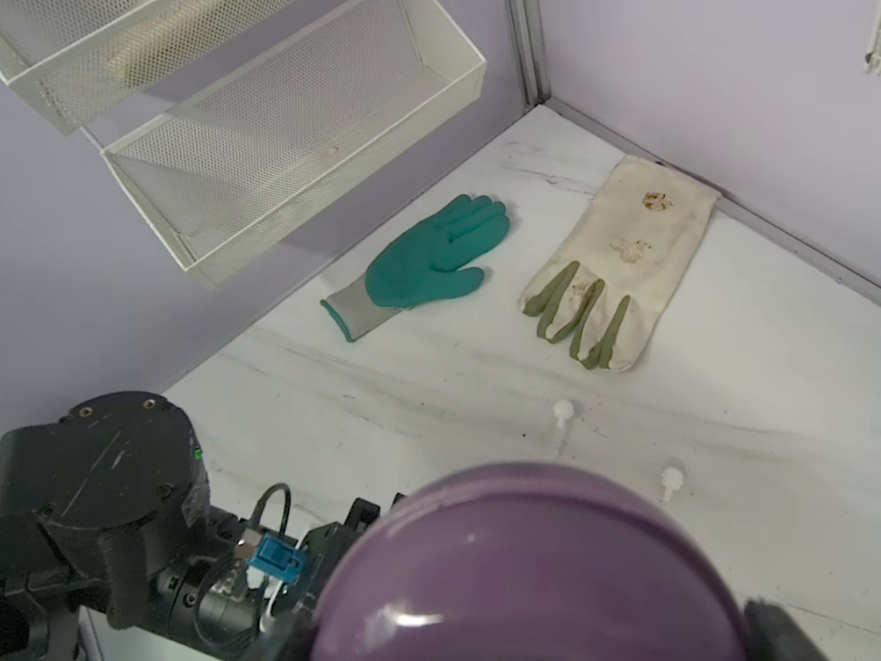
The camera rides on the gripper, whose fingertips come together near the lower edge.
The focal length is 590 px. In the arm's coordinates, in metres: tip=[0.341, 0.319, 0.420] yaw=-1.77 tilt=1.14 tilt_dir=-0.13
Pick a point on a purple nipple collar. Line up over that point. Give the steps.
Purple nipple collar: at (529, 613)
Where the gripper would land: (527, 644)
Error right in the picture ≈ 0.004 m
Error up in the picture ≈ -0.002 m
Picture right, in the arm's axes = (cos(yaw), sin(yaw)) = (cos(-1.77), sin(-1.77)) = (-0.198, -0.980)
Picture up, in the arm's axes = (-sin(yaw), cos(yaw)) = (0.980, -0.198)
Move = error right × picture right + error up × picture up = 0.004 × (-0.198, -0.980) + (-0.002) × (0.980, -0.198) = (-0.003, -0.004) m
Goal = tip + move = (0.341, 0.319) + (-0.003, -0.004) = (0.338, 0.315) m
Distance to move = √((-0.003)² + (-0.004)²) = 0.005 m
Already lined up (within 0.02 m)? 0.005 < 0.02, so yes
